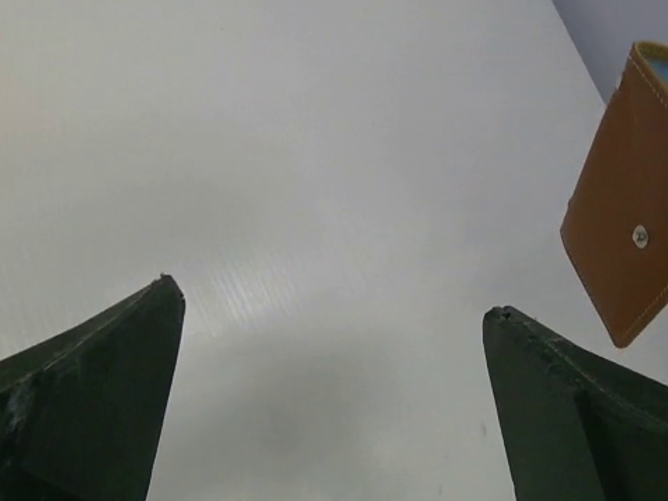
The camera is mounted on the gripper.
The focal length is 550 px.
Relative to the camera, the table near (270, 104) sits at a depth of 43.0 centimetres.
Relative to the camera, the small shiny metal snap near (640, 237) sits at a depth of 20.8 centimetres.
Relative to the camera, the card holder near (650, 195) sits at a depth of 20.1 centimetres.
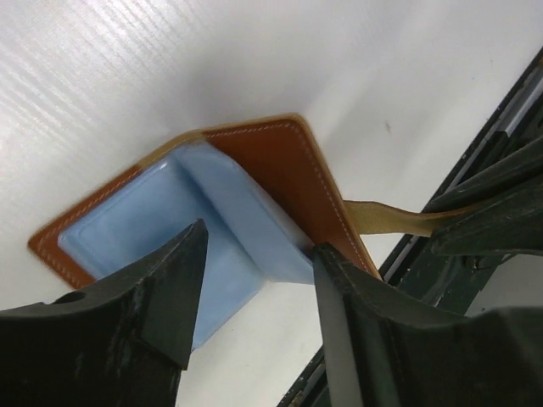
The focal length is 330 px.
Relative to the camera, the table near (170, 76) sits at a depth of 15.9 centimetres.
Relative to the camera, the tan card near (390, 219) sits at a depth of 12.5 centimetres.
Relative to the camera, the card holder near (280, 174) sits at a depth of 12.5 centimetres.
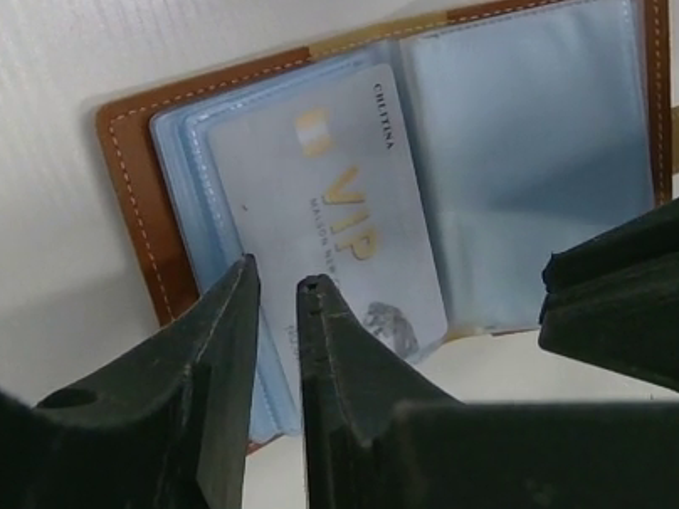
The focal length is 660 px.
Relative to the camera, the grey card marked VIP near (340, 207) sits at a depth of 17.9 centimetres.
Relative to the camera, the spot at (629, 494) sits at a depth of 3.2 centimetres.
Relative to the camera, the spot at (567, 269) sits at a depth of 15.6 centimetres.
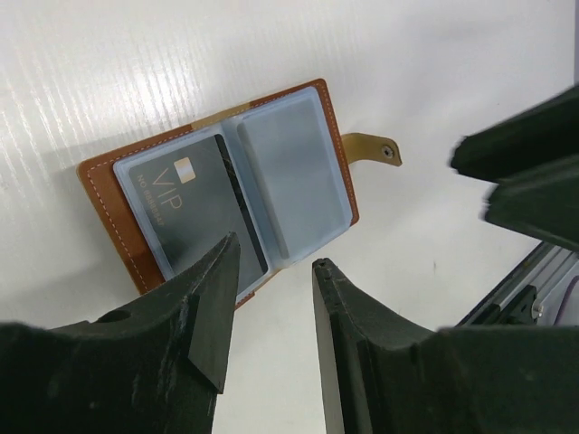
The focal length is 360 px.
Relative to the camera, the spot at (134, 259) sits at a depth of 16.7 centimetres.
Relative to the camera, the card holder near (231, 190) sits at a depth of 19.1 centimetres.
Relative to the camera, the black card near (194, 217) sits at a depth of 18.1 centimetres.
